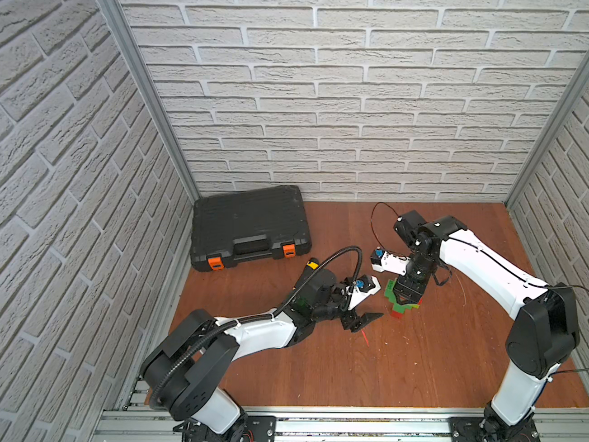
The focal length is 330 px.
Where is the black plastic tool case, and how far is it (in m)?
(232, 230), 1.046 m
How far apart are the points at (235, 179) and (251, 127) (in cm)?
23.2
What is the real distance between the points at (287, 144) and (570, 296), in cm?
88.1
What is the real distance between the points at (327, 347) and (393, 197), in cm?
63.4
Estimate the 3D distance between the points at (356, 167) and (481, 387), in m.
0.768
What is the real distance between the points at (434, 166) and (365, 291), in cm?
63.9
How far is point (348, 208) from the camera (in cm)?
121.9
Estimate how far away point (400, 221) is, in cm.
73.5
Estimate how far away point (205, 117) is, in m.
1.010
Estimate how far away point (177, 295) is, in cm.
99.9
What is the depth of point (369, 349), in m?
0.884
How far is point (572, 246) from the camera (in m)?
0.937
